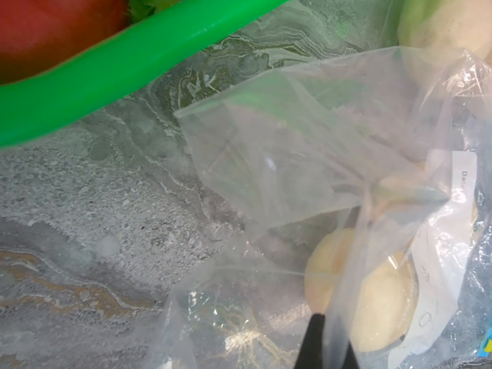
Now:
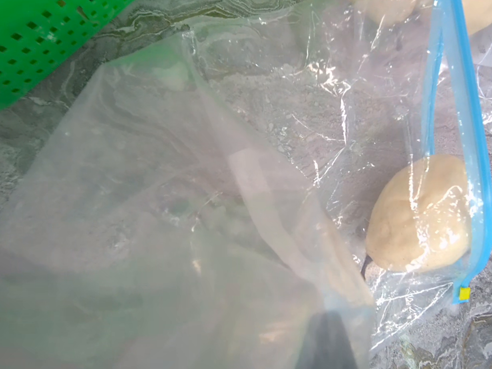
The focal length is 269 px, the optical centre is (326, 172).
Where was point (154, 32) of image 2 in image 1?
[238, 54]
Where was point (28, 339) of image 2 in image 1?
[61, 323]
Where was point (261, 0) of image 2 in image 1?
[332, 46]
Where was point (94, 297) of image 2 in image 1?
[132, 291]
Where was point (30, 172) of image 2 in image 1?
[101, 159]
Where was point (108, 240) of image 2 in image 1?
[157, 237]
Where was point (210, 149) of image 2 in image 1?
[265, 169]
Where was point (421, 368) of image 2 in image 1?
out of view
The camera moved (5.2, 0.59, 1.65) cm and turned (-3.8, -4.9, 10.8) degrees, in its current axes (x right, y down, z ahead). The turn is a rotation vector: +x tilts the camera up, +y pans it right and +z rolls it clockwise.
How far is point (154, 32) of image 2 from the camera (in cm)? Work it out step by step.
Same point in image 1: (238, 54)
Lens distortion: small, but non-square pixels can throw off triangulation
Depth by eye ~ 17.8 cm
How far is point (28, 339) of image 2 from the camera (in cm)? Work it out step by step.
Same point in image 1: (61, 323)
Lens distortion: small, but non-square pixels can throw off triangulation
Depth by eye ~ 15.9 cm
